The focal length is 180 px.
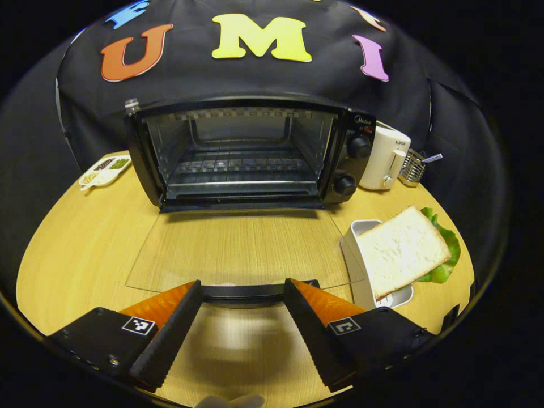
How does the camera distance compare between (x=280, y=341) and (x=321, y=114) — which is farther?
(x=321, y=114)

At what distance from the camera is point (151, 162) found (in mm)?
210

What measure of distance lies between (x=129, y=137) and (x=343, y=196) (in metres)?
0.346

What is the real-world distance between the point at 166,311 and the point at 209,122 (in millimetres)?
433

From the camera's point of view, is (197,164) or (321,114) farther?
(197,164)

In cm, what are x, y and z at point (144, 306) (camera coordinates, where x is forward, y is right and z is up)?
(7.7, -8.0, -7.7)

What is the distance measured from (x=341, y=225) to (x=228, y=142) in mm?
332

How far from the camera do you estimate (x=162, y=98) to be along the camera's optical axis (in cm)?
42.3

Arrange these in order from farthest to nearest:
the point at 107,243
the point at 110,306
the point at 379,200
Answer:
the point at 379,200 → the point at 107,243 → the point at 110,306

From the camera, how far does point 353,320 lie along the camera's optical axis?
2.82 inches

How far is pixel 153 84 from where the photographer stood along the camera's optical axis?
0.377m

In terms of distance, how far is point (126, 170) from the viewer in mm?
380

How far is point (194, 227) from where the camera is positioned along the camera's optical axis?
270 millimetres

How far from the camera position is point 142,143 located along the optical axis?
0.602ft

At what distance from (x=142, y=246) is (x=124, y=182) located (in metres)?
0.244

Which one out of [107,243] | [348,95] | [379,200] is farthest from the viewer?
[348,95]

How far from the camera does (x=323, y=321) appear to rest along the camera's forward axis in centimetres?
8.1

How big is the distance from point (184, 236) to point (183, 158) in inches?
7.14

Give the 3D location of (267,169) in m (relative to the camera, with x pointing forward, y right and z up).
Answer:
(0.342, -0.008, 0.075)

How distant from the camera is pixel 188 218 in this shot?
0.928 ft

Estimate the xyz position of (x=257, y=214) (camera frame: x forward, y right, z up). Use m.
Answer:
(0.303, -0.024, -0.020)

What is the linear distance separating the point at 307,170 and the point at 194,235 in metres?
0.232
